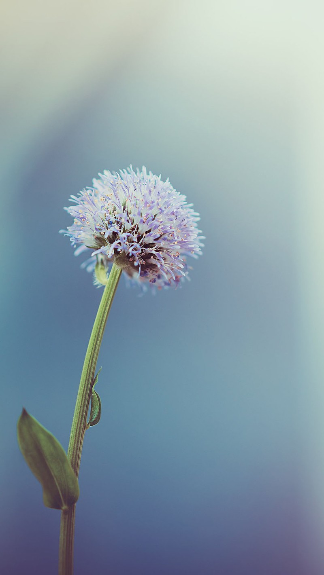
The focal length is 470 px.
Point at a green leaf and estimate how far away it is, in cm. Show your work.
Position in the image: (47, 462)
Edge pixels: (22, 411), (69, 506)
Size in pixels = sqrt((69 - 22)**2 + (506 - 411)**2) = 106 px
Real size ~ 1.3 cm
Depth = focal length * real size / size in pixels = 470 * 1.3 / 106 = 5.8 cm
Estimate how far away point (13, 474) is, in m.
0.085
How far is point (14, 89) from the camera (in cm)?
9.1
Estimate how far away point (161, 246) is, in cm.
6.5
